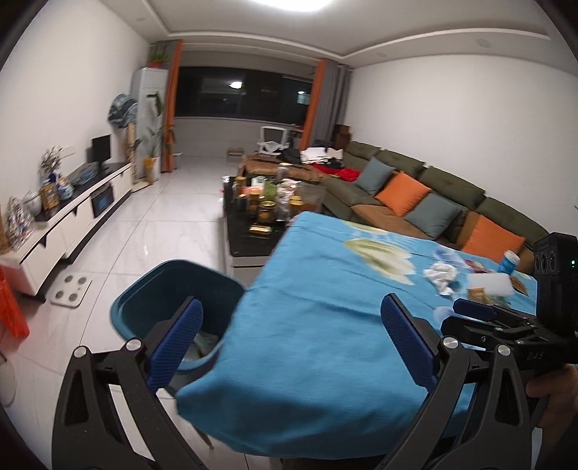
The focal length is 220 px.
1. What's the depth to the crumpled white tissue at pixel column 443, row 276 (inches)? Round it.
14 in
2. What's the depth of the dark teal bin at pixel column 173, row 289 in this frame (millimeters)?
378 mm
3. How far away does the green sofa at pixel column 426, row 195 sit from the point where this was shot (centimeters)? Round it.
172 cm
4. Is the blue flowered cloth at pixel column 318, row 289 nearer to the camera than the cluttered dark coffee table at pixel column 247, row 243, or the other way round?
the blue flowered cloth
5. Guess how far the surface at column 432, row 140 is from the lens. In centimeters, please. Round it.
196 cm
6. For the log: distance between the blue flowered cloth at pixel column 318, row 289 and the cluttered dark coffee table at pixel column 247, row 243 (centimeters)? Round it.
73 cm
